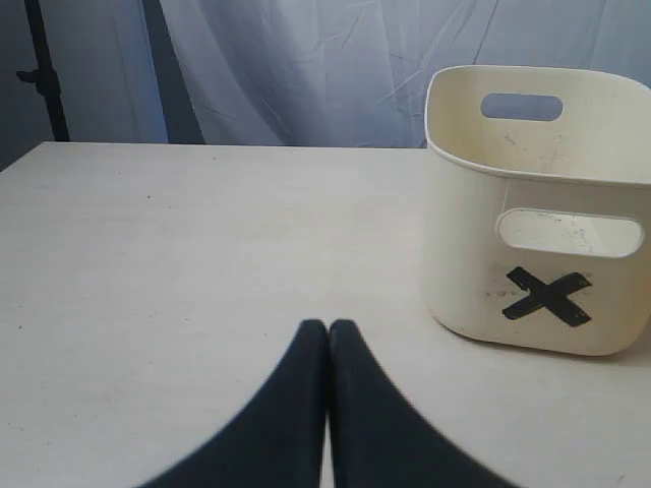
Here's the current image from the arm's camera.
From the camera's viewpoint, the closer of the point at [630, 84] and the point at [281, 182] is the point at [630, 84].
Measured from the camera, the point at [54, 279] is 452 mm away.
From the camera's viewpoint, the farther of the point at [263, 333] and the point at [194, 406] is the point at [263, 333].
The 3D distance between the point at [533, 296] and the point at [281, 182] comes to 352 mm.
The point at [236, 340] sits 385 mm from the camera.
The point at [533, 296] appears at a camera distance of 346 mm.
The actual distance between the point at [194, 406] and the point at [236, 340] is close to 63 mm.
